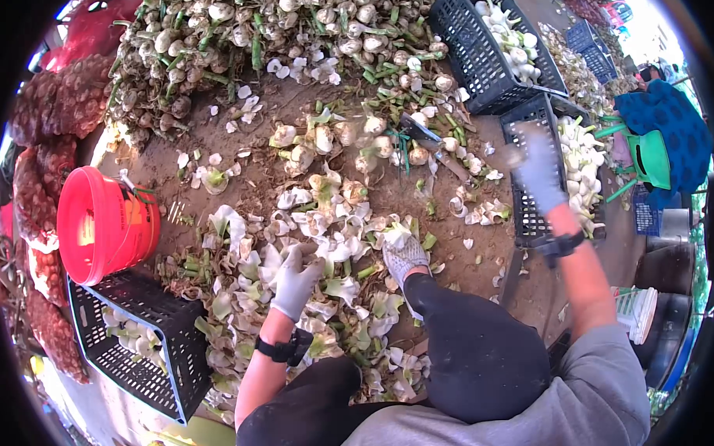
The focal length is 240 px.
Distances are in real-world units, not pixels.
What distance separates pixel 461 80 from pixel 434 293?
592 millimetres

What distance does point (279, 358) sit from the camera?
0.301 meters

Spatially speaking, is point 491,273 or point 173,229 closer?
point 173,229

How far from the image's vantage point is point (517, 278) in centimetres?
61.2

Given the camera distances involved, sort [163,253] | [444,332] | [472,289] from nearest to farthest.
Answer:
[444,332]
[163,253]
[472,289]

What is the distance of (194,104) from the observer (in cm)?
47.5

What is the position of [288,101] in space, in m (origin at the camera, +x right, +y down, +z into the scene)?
(-0.171, -0.303, 0.522)

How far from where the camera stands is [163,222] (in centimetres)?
47.3

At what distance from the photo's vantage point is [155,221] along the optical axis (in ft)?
1.451

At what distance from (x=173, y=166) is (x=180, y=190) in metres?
0.073

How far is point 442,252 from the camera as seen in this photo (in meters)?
0.586

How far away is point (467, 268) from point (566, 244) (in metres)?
0.349

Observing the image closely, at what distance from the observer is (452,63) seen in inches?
22.18

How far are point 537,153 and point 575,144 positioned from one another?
35.4 cm

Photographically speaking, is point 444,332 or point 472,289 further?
point 472,289

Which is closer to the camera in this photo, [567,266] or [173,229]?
[567,266]

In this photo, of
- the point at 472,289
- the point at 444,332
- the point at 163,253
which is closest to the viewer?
the point at 444,332

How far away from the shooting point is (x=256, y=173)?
0.526 m

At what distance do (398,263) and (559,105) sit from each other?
63.0 centimetres

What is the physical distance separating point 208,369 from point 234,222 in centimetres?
40.7

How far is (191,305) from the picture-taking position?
1.400 feet

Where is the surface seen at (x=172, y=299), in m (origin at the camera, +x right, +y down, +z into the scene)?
(-0.441, 0.180, 0.425)

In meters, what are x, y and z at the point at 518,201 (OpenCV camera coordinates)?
(0.478, -0.065, 0.592)
